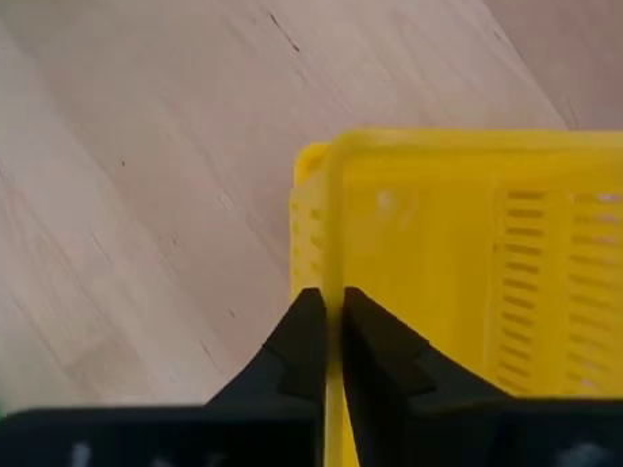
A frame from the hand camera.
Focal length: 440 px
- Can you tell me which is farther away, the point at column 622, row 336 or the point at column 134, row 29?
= point at column 134, row 29
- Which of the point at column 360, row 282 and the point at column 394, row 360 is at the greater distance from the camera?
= point at column 360, row 282
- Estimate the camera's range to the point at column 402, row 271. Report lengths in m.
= 0.184
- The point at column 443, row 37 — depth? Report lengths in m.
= 0.190
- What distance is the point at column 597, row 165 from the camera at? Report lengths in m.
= 0.143
